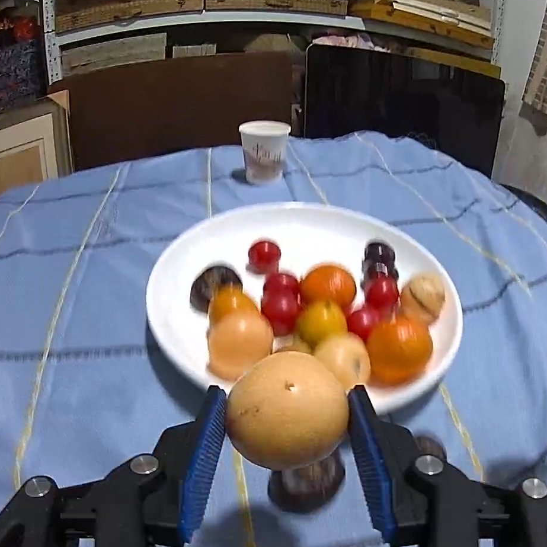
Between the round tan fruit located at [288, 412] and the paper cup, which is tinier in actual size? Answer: the round tan fruit
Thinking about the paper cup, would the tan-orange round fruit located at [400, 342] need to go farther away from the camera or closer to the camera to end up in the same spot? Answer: farther
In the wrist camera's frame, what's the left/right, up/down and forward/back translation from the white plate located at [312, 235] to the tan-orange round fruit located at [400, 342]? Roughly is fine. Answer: 46 mm right, then 97 mm down, then 152 mm back
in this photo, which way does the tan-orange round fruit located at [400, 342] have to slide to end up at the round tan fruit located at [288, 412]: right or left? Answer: left
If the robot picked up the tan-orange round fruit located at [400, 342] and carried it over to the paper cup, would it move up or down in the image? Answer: up
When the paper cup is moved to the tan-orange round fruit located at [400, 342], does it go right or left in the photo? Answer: right
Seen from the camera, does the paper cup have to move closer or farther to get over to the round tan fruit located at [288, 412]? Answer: closer
